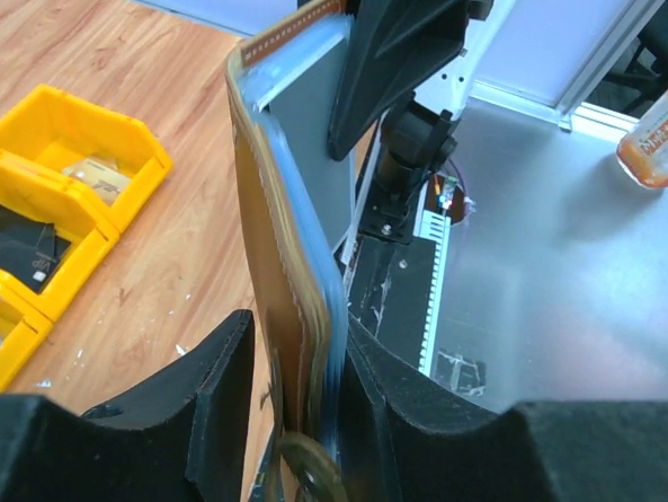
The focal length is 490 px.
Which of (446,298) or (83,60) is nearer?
(446,298)

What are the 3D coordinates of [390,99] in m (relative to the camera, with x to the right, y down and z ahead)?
(0.021, -0.058, 0.189)

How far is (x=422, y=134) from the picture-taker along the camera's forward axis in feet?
1.85

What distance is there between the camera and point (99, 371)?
0.47 m

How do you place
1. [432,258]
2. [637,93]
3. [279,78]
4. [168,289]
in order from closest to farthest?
[279,78], [168,289], [432,258], [637,93]

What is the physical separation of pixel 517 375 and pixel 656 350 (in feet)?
0.67

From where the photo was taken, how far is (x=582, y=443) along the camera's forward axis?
0.115ft

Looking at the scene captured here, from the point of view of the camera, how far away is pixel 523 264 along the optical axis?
66.8 centimetres

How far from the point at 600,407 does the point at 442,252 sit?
622mm

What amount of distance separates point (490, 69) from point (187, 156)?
0.54 metres

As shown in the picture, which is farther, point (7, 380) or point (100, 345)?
point (100, 345)

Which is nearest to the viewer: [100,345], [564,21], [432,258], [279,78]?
[279,78]

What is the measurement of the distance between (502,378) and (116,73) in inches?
26.44

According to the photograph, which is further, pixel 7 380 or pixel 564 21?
pixel 564 21

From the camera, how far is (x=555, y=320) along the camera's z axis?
629 mm

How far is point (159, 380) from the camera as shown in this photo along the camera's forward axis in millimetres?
87

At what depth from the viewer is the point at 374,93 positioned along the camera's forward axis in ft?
0.59

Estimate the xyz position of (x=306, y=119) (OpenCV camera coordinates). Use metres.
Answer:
(-0.009, -0.042, 0.153)

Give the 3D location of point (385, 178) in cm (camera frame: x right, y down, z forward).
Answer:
(6.7, -9.5, 65.3)

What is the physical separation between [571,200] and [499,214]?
135 millimetres

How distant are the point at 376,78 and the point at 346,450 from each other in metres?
0.13

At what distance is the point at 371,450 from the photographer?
0.07m

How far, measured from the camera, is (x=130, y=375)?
47.2cm
